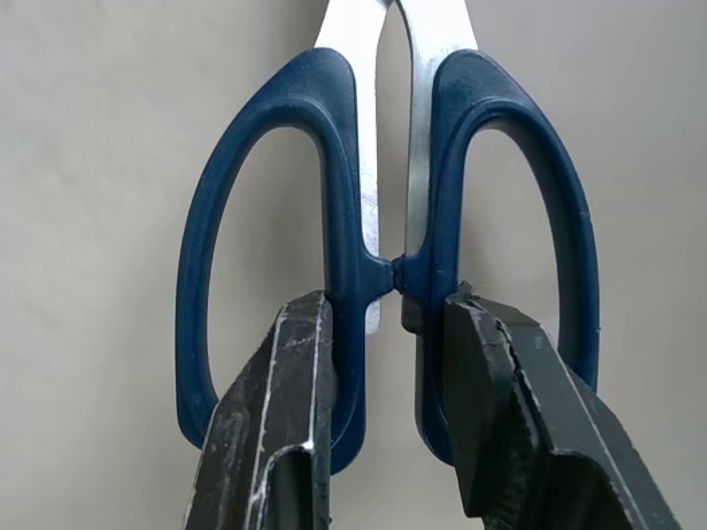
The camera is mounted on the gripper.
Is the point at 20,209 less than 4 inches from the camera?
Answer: no
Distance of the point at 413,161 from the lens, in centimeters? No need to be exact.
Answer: 10 centimeters
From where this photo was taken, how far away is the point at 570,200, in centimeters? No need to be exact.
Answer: 10 centimeters
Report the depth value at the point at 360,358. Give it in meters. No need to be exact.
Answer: 0.09 meters
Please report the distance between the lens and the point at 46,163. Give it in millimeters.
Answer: 130 millimeters
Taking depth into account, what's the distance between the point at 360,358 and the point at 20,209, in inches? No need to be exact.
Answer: 4 inches
